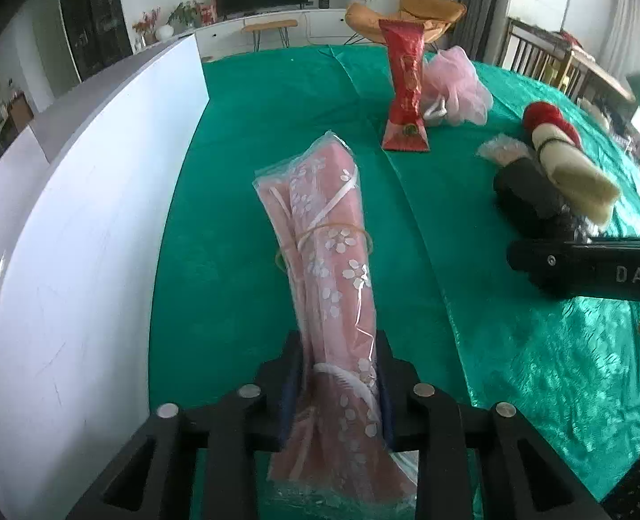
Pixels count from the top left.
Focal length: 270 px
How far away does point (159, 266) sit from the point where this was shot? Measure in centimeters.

From the viewpoint of this photo, point (159, 266) is 16.1 cm away.

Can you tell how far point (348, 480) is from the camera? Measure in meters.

The range from the camera to point (348, 480) is 0.077 m.

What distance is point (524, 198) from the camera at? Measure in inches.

Point (524, 198) has a depth from the camera of 5.9 in.

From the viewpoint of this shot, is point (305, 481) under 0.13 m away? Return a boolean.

True

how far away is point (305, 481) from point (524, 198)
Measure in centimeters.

The actual distance between point (524, 198) and point (305, 481) is close to 21.2 cm.

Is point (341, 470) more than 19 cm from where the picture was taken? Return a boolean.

False

